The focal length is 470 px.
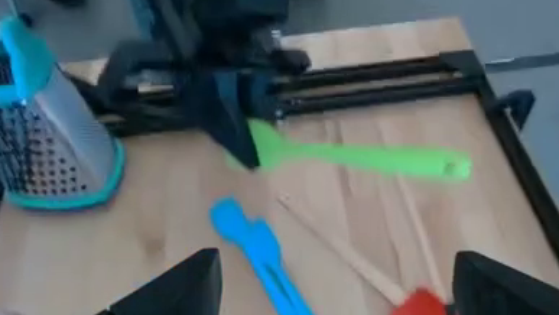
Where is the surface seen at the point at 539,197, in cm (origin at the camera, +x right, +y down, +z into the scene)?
(33.8, 5.2, 59.4)

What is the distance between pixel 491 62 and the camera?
6.638ft

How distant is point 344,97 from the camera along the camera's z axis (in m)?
0.727

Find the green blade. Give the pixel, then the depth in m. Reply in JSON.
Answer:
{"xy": [395, 159], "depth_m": 0.662}

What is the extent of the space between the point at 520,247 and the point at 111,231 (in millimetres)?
524

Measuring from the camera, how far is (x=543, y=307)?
0.073m

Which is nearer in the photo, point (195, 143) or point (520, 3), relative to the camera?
point (195, 143)

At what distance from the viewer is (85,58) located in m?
2.097

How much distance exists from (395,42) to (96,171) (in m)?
0.525

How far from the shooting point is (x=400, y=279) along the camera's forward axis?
548mm

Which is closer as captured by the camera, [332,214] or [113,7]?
[332,214]

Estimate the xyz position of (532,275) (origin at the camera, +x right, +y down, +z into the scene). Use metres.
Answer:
(0.302, 0.141, 0.539)

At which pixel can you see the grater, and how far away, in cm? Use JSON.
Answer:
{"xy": [20, 117], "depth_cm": 53.5}

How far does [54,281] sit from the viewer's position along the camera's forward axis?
1.910ft

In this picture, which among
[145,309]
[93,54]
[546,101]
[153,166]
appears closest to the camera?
[145,309]

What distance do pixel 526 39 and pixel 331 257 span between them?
6.458 ft

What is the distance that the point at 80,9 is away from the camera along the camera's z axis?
7.660 ft

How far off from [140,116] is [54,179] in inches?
6.24

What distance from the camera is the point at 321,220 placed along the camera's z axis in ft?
2.000
